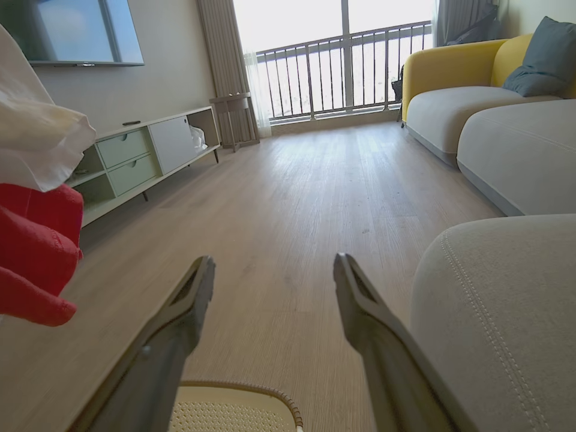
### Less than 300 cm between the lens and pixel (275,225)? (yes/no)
yes

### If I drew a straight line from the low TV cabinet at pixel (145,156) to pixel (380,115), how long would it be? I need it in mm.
2553 mm

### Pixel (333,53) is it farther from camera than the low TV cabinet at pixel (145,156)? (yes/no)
yes

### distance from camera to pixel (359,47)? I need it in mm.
3136 mm

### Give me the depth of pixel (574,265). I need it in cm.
32.9 cm

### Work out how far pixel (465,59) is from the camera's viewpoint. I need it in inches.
87.5 in

